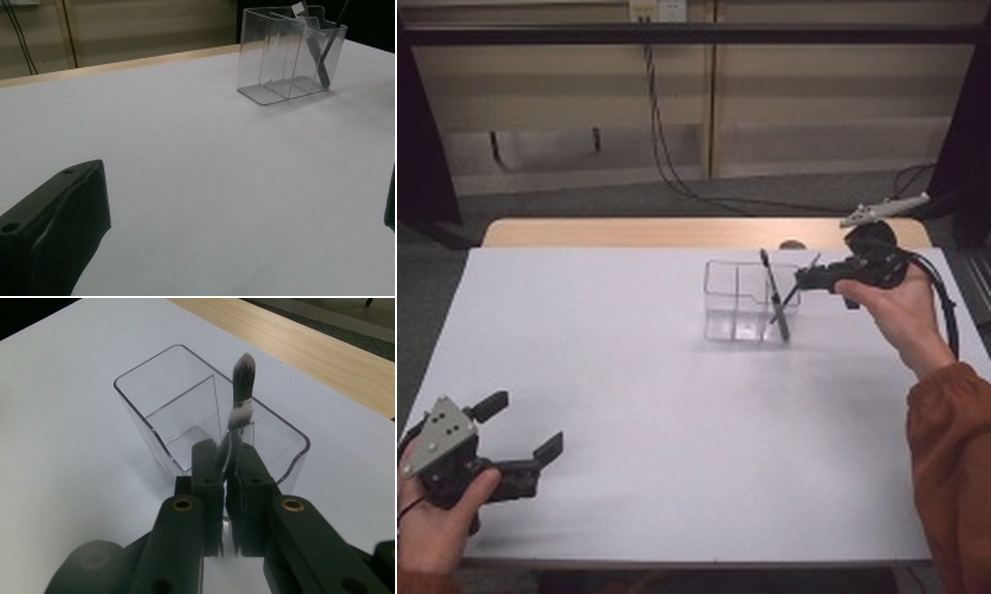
Operator: Which has the lower depth value, the surface at 49,209 or the surface at 326,53?
Robot: surface at 49,209
Operator: Report the point-to-point distance between the brush @ 321,71 and the surface at 341,188. Answer in centimetres. Number only.
Robot: 19.6
Operator: From the viewpoint of this shot, is the brush @ 321,71 under 20cm away?
Robot: No.
Operator: how far away is the surface at 280,138 from the camera in this shot
Answer in centimetres. Number only.
Robot: 30.4
Operator: If you measured straight from the surface at 49,209 to the surface at 326,53 with a ruler, what would you get? Answer in centimetres. Number only.
Robot: 37.8
Operator: Tell me the distance from the viewpoint to the surface at 341,188. Answer in centimetres. Number only.
Robot: 24.1
Operator: Compared to the surface at 237,267, how much farther from the lens is the surface at 337,34? Answer in centimetres. Number only.
Robot: 17.8
Operator: Give me the depth of the surface at 141,212. Answer in centimetres. Number only.
Robot: 21.6
